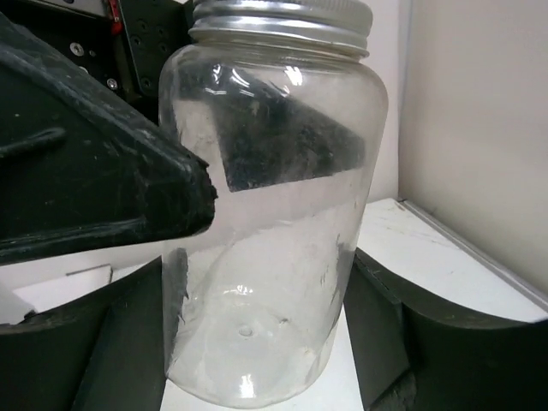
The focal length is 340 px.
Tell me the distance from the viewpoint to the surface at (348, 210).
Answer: 99 millimeters
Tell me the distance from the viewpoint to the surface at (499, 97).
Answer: 577 millimeters
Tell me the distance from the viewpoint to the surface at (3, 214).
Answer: 78 millimeters
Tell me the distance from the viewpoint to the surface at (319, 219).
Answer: 95 millimeters
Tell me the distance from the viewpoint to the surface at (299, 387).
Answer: 116 millimeters
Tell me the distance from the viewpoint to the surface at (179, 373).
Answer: 111 millimeters
